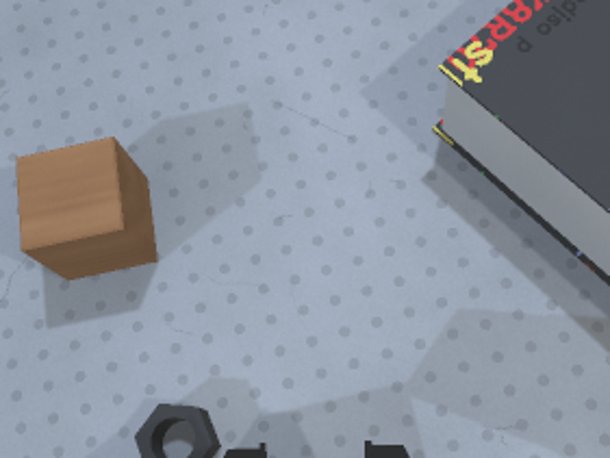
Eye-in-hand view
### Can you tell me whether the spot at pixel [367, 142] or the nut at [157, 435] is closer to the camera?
the nut at [157, 435]

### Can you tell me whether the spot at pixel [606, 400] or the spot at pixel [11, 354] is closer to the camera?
the spot at pixel [606, 400]

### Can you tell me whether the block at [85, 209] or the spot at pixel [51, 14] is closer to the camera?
the block at [85, 209]

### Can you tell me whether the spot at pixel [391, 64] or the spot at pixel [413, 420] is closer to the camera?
the spot at pixel [413, 420]

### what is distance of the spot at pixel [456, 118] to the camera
~0.170m

